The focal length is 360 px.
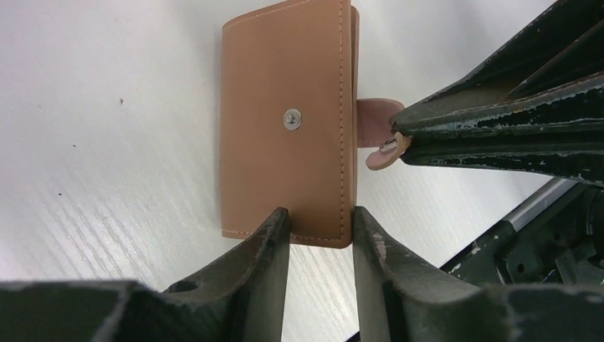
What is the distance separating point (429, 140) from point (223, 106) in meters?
0.108

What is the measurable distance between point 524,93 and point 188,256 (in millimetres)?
162

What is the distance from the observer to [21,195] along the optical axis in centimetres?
16.7

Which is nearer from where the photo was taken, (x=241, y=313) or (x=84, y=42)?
(x=241, y=313)

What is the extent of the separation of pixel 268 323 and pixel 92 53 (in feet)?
0.520

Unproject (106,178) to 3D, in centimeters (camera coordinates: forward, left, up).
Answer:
(17.7, 9.2, -0.4)

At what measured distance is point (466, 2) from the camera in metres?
0.238

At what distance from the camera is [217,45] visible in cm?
19.3

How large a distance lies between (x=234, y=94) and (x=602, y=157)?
0.476ft

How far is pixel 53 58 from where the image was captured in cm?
17.2

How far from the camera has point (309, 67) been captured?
0.493 ft

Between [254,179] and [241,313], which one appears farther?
[254,179]

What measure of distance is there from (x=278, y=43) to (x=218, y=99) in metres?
0.049

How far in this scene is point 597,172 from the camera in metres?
0.084

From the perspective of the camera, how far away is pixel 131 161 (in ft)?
0.590

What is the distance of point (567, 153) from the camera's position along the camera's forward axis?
0.087m

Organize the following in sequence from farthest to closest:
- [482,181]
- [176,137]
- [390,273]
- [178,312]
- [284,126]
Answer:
[482,181] > [176,137] > [284,126] > [390,273] > [178,312]

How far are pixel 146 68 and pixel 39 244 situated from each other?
9.5cm

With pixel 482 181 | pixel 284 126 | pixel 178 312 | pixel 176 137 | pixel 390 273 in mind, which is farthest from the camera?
pixel 482 181

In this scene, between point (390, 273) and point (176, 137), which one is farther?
point (176, 137)

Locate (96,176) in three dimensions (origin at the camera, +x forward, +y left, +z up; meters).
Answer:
(0.176, 0.096, -0.002)

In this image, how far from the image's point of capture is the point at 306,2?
0.153m

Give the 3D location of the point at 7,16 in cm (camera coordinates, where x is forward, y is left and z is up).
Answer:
(16.8, 13.0, 6.9)
